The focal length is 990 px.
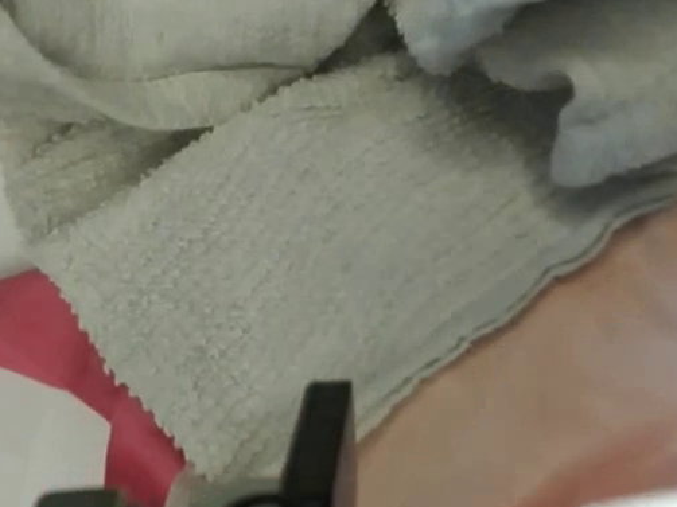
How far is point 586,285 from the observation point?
21.8 centimetres

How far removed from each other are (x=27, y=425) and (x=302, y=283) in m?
0.124

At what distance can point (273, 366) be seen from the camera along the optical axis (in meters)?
0.224

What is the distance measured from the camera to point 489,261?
229 millimetres

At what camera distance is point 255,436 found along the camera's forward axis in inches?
8.80

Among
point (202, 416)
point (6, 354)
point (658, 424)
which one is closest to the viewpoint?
point (658, 424)

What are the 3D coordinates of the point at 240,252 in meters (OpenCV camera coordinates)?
(-0.022, 0.000, 0.232)

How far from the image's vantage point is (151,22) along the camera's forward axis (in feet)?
0.810

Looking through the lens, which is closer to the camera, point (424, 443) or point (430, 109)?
point (424, 443)

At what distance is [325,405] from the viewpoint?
0.472ft

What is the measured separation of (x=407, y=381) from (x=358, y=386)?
1.1cm

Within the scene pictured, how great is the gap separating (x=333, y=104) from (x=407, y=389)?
0.077 metres

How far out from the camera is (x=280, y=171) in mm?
243

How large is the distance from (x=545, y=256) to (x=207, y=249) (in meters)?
0.077

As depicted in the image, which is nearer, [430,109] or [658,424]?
[658,424]

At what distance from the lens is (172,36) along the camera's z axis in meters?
0.248

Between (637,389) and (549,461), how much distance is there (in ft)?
0.079

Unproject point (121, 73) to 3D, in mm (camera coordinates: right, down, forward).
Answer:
(-51, -43, 249)

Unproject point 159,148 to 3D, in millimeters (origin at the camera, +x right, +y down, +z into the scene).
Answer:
(-45, -27, 264)

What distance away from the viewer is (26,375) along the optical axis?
0.301m

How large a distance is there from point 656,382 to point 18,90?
0.545ft

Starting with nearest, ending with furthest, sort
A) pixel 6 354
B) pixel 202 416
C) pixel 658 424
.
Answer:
pixel 658 424
pixel 202 416
pixel 6 354

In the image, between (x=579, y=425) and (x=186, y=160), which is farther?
(x=186, y=160)
